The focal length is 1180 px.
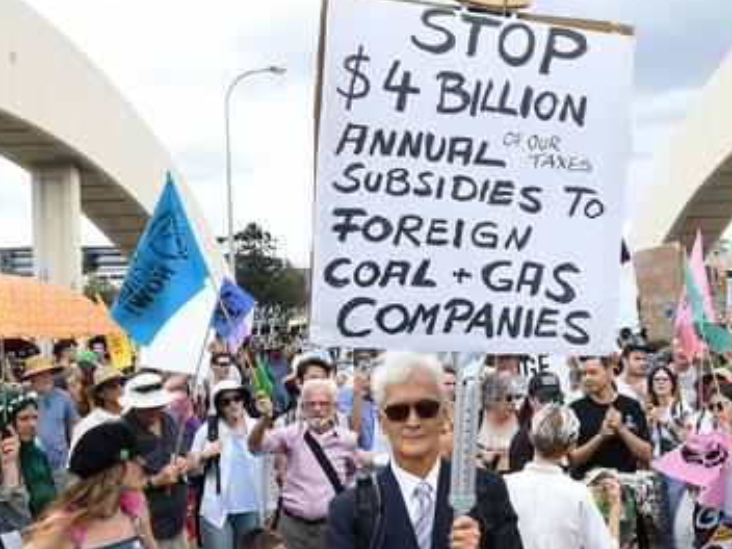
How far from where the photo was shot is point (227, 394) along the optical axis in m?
8.67

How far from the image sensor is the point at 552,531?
201 inches

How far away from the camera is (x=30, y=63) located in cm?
3200

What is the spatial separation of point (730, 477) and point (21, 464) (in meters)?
4.43

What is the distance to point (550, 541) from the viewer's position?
5091mm

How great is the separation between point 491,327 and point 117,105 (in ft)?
118

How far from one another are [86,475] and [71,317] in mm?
3035

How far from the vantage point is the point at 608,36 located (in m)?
3.77

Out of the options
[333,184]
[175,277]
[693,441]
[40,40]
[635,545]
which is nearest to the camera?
[333,184]

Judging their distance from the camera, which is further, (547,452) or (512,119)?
(547,452)

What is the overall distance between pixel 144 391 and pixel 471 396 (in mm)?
4636

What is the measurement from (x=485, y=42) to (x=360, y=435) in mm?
6343

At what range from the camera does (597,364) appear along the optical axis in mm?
7404

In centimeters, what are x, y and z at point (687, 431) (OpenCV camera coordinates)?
(216, 106, 776)

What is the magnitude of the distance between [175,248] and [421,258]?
197 inches

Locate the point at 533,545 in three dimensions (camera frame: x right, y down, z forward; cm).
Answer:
(73, 119, 509)

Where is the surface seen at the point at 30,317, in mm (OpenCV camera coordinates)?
(-1965, 253, 7110)

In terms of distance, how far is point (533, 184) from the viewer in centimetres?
374

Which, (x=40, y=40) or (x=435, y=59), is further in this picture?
(x=40, y=40)

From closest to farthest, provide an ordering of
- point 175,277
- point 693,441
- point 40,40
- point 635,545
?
point 693,441, point 635,545, point 175,277, point 40,40

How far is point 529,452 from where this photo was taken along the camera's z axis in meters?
6.64

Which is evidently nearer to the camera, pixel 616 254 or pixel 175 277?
pixel 616 254

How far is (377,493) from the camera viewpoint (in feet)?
11.0
